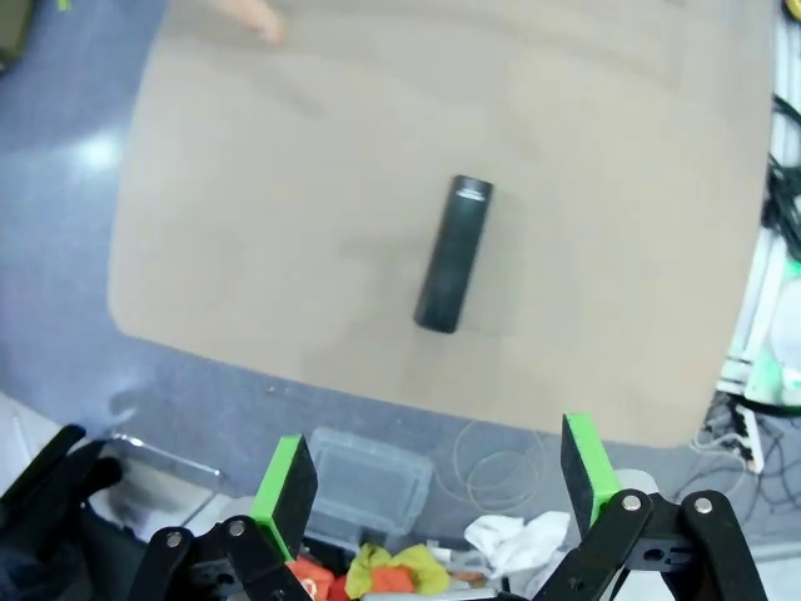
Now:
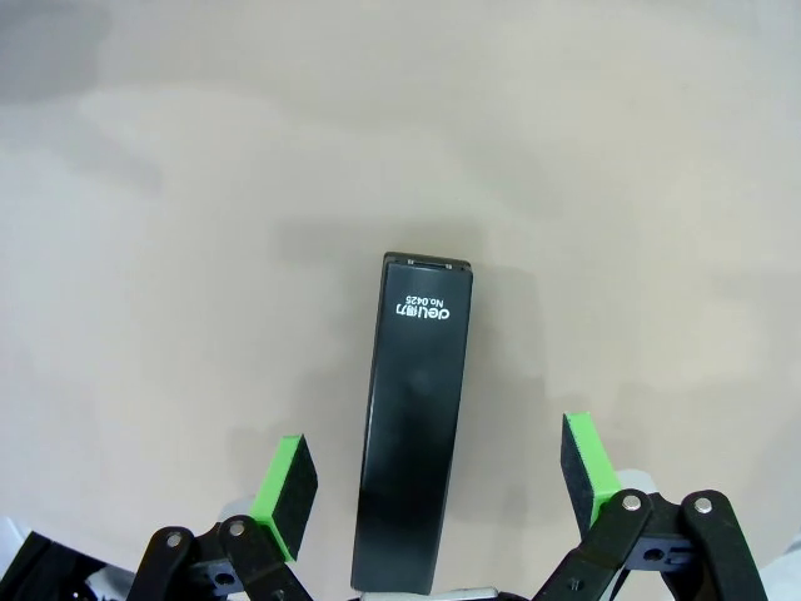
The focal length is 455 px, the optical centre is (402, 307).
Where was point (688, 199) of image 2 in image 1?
[611, 172]
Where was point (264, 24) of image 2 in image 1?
[403, 53]
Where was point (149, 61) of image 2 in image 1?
[335, 58]
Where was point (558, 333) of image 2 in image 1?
[532, 229]
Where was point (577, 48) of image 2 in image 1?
[559, 89]
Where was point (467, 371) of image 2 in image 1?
[483, 241]
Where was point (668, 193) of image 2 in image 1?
[599, 168]
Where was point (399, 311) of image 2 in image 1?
[459, 192]
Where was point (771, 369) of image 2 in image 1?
[666, 281]
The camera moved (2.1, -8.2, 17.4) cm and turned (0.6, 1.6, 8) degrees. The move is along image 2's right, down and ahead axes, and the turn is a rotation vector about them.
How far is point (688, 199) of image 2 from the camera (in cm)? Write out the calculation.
Same point in image 1: (611, 172)
Lens distortion: too large to triangulate
Estimated depth ≈ 16.6 cm
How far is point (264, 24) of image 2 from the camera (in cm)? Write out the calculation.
Same point in image 1: (403, 53)
Lens distortion: too large to triangulate
Estimated depth ≈ 15.7 cm
